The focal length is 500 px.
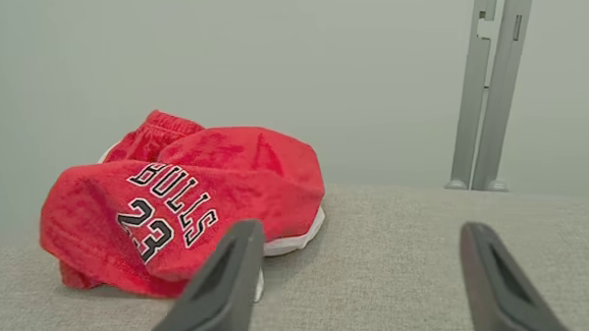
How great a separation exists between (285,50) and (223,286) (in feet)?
2.343

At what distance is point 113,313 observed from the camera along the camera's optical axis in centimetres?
32.1

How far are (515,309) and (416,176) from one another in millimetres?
757

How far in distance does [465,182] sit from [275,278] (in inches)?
21.81

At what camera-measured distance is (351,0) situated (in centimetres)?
73.1

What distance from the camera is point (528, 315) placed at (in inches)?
2.98

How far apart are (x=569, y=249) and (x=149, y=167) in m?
0.315

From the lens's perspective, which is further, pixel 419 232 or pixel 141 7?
pixel 141 7

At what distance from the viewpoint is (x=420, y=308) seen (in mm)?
305

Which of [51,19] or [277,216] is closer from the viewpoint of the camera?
[277,216]

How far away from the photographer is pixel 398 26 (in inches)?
28.90

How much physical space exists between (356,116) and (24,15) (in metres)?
0.525

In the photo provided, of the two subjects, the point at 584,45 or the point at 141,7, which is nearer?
the point at 584,45

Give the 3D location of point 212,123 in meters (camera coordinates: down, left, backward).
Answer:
(-0.066, 0.130, -0.832)

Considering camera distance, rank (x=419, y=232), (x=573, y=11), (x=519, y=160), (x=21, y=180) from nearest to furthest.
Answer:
(x=419, y=232), (x=573, y=11), (x=519, y=160), (x=21, y=180)

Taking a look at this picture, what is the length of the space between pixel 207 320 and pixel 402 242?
0.320 m

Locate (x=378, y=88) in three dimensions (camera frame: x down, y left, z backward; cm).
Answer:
(-11.9, -13.1, -77.1)

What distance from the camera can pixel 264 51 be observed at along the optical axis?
776 millimetres

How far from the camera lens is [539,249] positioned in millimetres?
365

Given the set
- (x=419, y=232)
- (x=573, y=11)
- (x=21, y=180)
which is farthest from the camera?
(x=21, y=180)

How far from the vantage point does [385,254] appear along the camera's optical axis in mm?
365

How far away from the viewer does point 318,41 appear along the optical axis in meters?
0.760

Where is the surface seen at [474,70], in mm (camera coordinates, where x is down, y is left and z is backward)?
(-143, -272, -740)
